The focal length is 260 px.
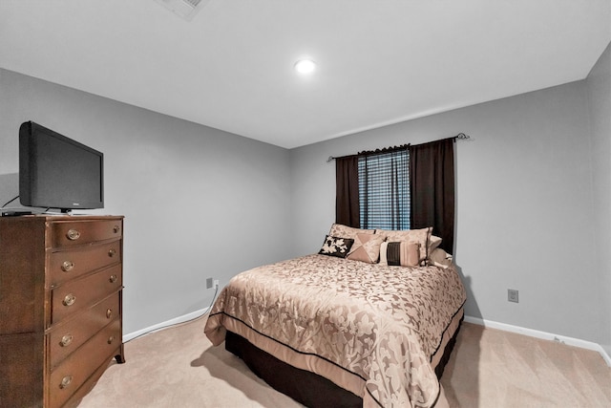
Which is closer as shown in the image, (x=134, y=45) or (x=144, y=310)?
(x=134, y=45)

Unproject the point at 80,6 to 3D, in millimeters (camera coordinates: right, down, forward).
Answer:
(-1234, -1085, 1421)

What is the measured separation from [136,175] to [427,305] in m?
2.92

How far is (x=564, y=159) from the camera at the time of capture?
2361 millimetres

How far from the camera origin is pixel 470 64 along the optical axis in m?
2.03

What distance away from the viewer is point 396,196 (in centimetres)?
335

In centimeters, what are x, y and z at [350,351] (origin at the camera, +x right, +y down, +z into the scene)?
(25, 82, 144)

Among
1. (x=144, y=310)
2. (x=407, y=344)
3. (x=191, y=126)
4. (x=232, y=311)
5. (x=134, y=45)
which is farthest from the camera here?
(x=191, y=126)

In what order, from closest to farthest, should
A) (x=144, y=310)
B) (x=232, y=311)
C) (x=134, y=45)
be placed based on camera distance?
(x=134, y=45) < (x=232, y=311) < (x=144, y=310)

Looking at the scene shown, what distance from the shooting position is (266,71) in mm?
2092

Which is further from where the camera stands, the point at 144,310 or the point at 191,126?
the point at 191,126

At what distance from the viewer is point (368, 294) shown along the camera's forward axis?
1696 mm

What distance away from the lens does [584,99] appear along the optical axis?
228 cm

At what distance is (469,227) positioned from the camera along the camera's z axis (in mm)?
2848

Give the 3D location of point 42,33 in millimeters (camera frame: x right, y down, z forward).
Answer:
(-1656, -1070, 1630)

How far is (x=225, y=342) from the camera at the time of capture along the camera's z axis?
229 cm

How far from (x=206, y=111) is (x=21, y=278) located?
215cm

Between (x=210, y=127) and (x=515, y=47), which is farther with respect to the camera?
(x=210, y=127)

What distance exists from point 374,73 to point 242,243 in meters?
2.73

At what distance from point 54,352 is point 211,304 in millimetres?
2045

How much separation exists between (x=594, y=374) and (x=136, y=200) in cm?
413

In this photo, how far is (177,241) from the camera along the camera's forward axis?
3000 mm

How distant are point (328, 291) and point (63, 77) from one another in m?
2.74
